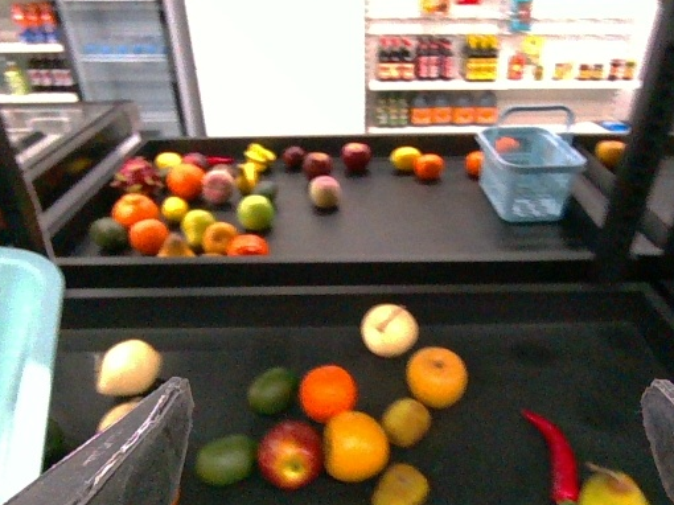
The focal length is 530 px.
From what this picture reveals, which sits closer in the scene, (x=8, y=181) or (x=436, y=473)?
(x=436, y=473)

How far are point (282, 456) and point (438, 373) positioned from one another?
271 millimetres

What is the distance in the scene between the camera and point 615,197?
91.7 centimetres

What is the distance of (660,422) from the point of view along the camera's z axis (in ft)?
0.30

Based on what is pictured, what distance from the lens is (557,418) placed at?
2.539ft

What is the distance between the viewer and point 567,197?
4.582 ft

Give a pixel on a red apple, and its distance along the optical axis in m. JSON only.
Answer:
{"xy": [290, 455], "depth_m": 0.661}

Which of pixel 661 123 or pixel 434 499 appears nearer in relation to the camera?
pixel 434 499

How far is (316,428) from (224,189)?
0.91m

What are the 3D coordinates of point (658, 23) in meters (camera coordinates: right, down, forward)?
(0.493, -0.352, 0.789)

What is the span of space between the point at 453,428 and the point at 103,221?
1.00 metres

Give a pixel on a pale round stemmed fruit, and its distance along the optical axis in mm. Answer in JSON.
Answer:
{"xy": [390, 331], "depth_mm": 895}

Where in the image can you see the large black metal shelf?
[542, 341]

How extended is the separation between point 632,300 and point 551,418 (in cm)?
33.9

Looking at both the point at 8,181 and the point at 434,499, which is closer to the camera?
the point at 434,499

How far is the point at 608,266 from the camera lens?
0.97 meters

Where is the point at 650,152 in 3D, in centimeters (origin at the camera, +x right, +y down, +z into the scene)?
(53.1, -16.9, 86.2)

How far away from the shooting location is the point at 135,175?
5.269 ft

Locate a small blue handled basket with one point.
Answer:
(529,176)

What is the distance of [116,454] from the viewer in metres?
0.08

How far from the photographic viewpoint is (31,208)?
0.92 m

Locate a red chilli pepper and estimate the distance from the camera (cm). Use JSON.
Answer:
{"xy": [561, 463], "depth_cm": 67.4}
